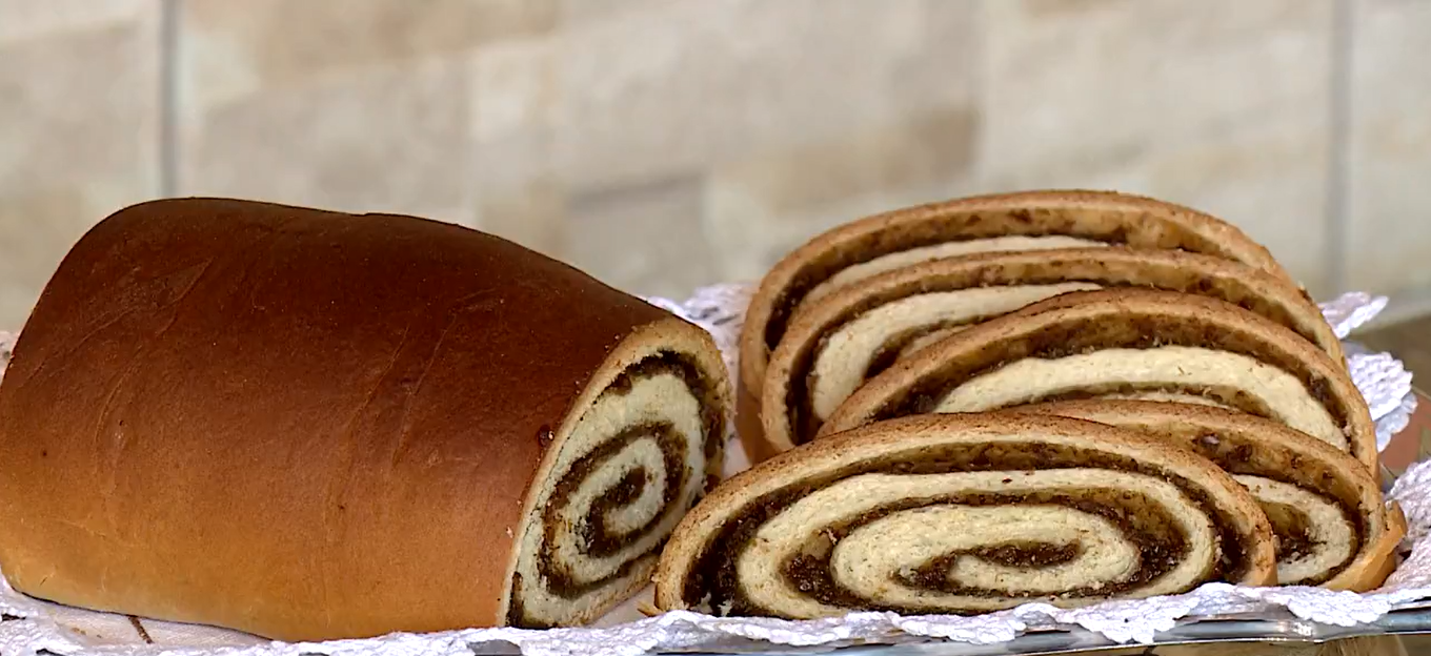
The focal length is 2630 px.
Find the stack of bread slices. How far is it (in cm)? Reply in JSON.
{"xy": [1033, 421], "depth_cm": 54.3}
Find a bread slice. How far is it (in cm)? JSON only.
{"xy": [965, 520], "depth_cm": 55.1}
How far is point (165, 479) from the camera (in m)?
0.56
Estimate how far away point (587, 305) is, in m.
0.58
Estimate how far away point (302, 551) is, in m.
0.55
